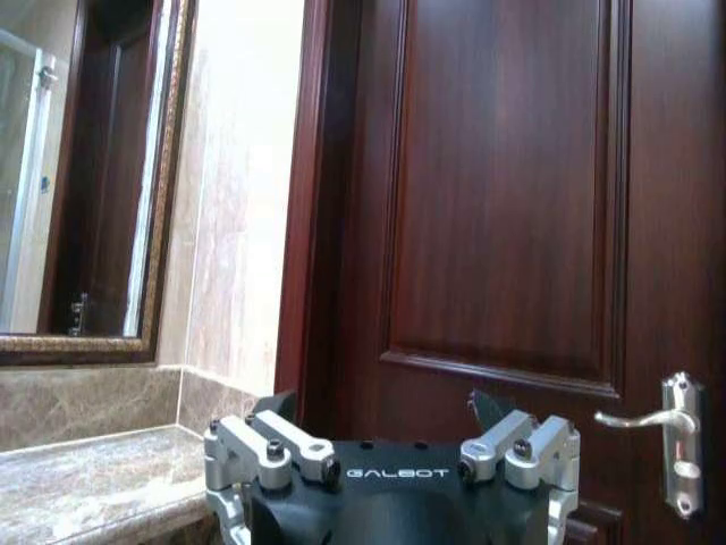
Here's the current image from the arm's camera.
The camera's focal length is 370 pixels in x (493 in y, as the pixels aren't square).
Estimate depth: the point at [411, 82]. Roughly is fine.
About 84 centimeters
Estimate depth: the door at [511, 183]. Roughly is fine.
About 69 centimeters
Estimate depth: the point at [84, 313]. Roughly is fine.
About 162 centimeters
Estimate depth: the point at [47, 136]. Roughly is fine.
About 178 centimeters
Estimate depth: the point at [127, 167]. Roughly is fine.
About 155 centimeters
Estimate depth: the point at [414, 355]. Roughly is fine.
About 76 centimeters
